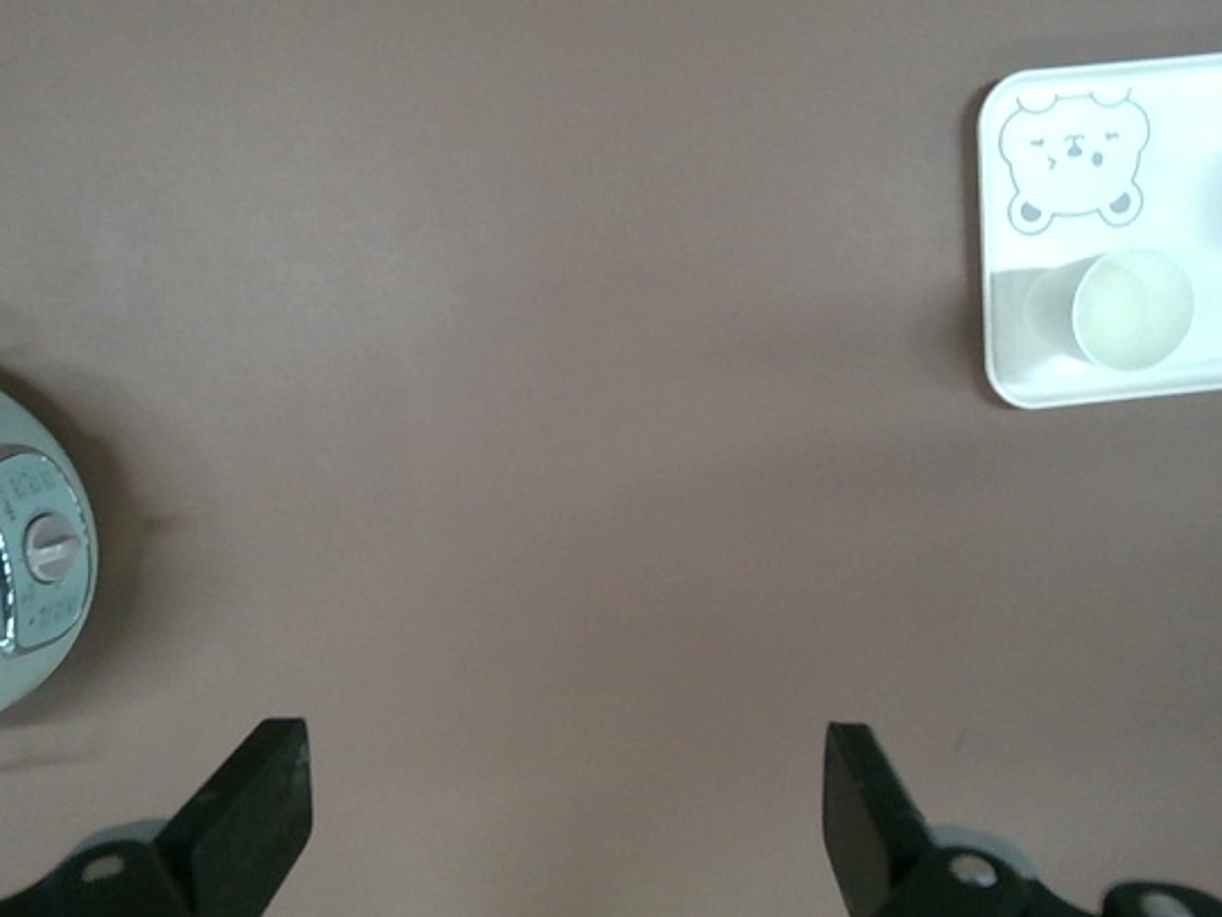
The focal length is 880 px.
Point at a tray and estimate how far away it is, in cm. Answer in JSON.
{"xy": [1159, 159], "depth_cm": 58.5}
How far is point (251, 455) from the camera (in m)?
0.59
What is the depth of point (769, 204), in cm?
58.1
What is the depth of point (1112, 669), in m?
0.64
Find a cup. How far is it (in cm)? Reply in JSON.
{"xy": [1114, 310], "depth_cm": 54.5}
